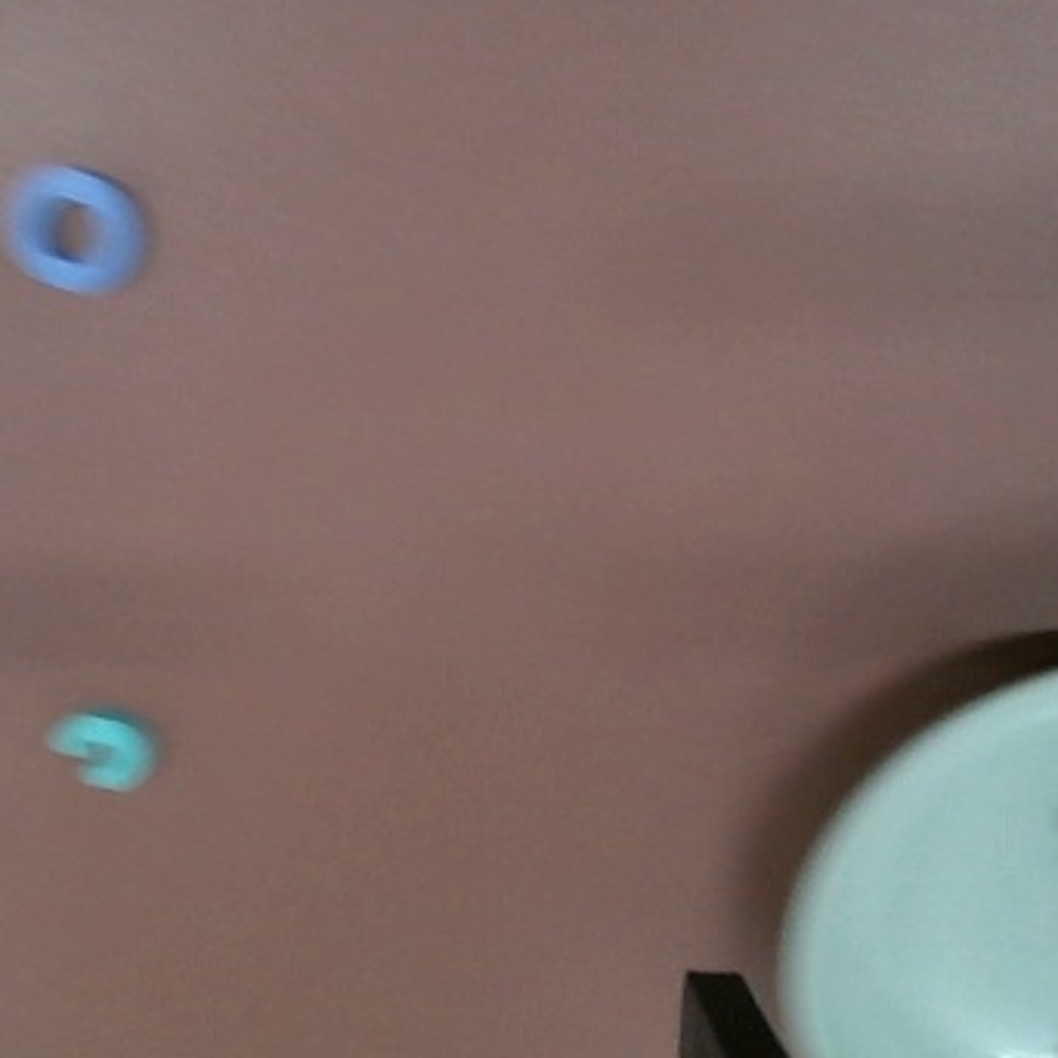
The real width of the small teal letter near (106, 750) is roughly 3 centimetres.
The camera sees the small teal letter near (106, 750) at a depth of 38 centimetres.
